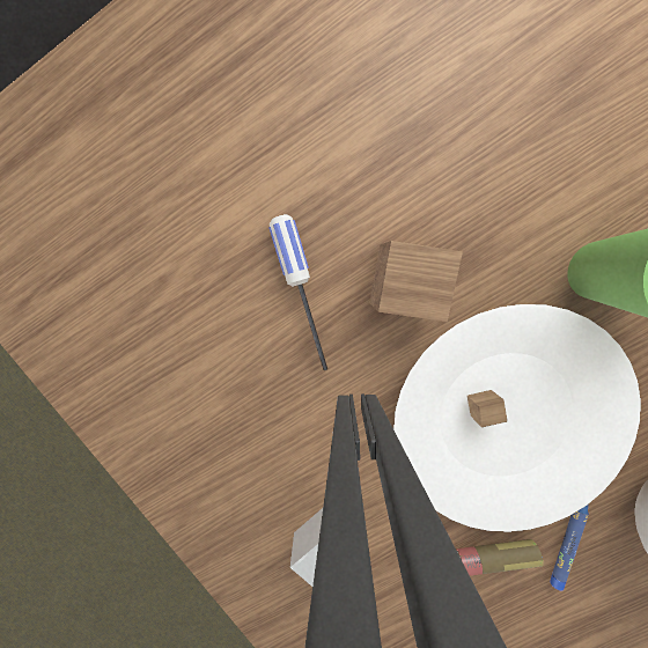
The camera sees the marker located at 568,549 at a depth of 304 mm.
The camera sees the screwdriver located at 294,265 at a depth of 250 mm.
The camera sees the point at 608,19 at a depth of 236 mm.
The camera sees the cube located at 414,280 at a depth of 223 mm.
